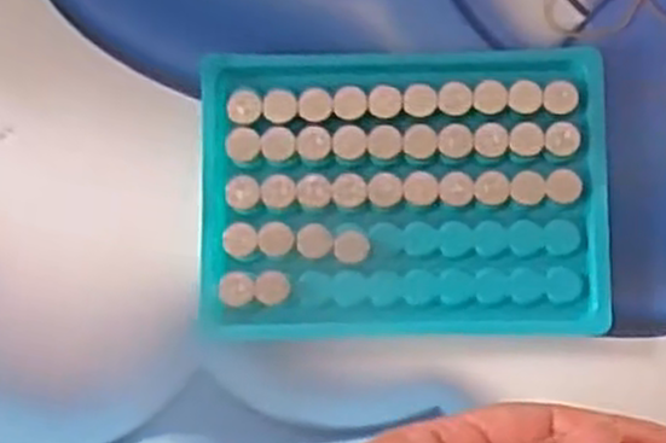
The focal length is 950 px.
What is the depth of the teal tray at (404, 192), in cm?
31.3
